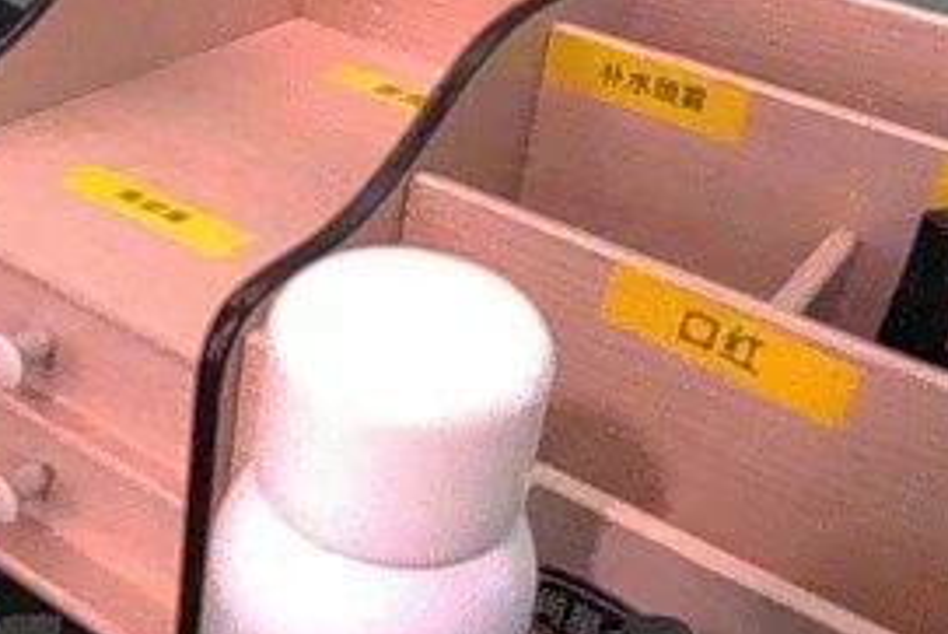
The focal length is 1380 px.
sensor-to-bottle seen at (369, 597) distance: 0.167 m.
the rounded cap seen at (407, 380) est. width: 0.033 m.
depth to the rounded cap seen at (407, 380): 0.160 m.
